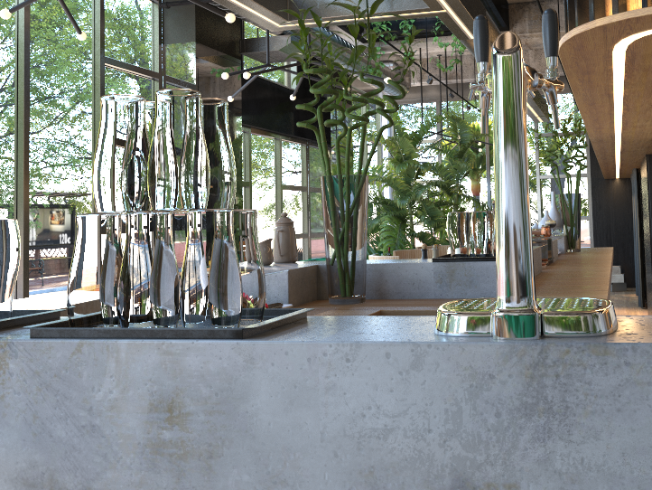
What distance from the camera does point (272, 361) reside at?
4.23 feet

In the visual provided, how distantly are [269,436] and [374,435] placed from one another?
0.17m

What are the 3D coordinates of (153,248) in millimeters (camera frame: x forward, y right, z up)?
(1423, -293, -3)

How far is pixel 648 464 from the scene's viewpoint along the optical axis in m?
1.10

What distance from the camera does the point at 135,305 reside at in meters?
1.41

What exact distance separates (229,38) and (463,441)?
8.33 m

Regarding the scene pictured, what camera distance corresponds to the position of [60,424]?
4.68ft

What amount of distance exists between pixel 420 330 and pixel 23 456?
0.70 m

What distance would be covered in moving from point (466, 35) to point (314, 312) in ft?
5.79

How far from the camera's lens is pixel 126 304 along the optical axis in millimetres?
1421

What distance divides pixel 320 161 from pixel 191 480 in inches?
429

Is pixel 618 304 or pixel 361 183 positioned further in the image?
pixel 618 304

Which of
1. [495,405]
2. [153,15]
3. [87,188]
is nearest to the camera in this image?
[495,405]

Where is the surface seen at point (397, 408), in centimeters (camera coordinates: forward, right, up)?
(122, 11, -24)

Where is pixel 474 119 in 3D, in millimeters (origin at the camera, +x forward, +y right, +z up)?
(15498, 2917, 2458)

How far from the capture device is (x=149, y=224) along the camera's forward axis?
1.42 meters

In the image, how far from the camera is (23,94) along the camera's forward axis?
6581 millimetres

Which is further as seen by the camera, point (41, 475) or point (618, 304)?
point (618, 304)

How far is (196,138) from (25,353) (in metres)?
0.46

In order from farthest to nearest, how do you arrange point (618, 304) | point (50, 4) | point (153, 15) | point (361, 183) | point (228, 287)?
point (618, 304) > point (153, 15) > point (50, 4) > point (361, 183) > point (228, 287)

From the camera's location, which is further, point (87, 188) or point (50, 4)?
point (87, 188)

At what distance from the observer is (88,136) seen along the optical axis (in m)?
7.43

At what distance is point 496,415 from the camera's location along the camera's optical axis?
117 cm
